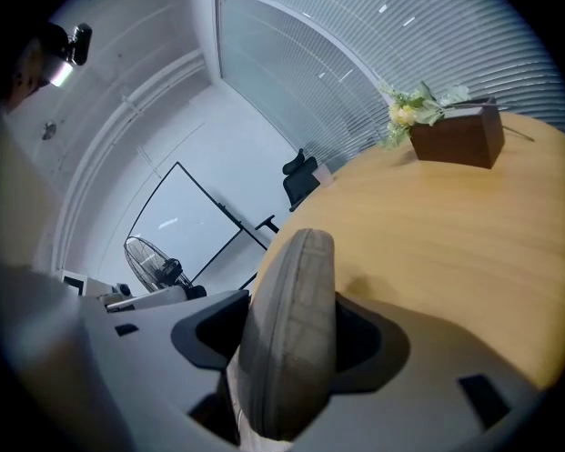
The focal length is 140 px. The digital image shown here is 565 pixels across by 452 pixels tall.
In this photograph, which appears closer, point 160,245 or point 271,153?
point 160,245

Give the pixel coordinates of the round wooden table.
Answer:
(448,229)

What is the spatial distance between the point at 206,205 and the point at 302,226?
1.026 m

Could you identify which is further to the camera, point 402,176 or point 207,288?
point 207,288

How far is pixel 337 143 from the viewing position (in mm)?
918

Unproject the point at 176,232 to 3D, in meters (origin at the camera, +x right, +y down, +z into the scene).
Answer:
(-1.011, 0.063, 1.136)

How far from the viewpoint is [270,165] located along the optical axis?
147.8 cm

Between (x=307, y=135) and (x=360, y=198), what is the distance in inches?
41.37

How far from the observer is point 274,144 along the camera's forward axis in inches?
56.58

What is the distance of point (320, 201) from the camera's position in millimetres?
555

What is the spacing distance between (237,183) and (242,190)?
104 mm

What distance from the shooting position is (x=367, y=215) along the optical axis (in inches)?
10.83

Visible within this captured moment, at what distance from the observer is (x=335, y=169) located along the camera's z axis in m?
1.178

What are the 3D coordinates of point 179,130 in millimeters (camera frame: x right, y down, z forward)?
(-1293, -1186, 1277)

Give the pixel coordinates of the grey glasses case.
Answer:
[288, 337]

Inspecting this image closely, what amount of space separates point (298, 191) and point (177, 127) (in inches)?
68.28

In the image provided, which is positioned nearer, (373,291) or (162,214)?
(373,291)

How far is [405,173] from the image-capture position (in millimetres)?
260

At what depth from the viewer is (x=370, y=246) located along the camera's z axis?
0.210 meters
